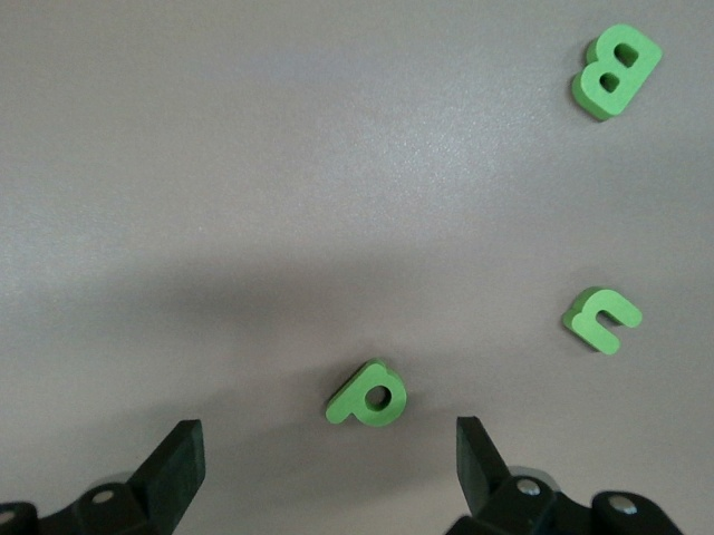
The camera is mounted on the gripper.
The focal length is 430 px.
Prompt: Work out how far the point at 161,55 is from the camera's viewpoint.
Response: 0.169 m.

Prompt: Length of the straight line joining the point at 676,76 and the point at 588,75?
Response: 0.041 m.

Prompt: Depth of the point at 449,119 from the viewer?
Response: 0.174 m.

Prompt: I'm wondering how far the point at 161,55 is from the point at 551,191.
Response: 0.166 m.

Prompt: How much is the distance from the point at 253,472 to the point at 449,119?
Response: 0.171 m.

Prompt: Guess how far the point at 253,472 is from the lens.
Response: 0.187 m.

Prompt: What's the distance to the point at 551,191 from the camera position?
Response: 0.177 m.

